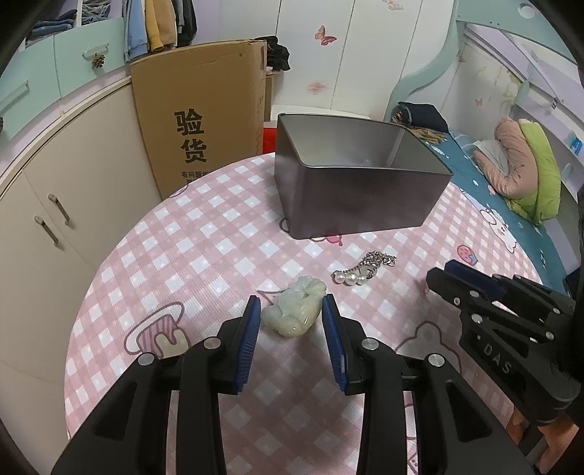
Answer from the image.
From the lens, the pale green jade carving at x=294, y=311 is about 12.1 cm away.
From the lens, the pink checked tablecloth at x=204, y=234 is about 17.7 cm away.
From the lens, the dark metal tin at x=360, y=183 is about 14.4 cm away.
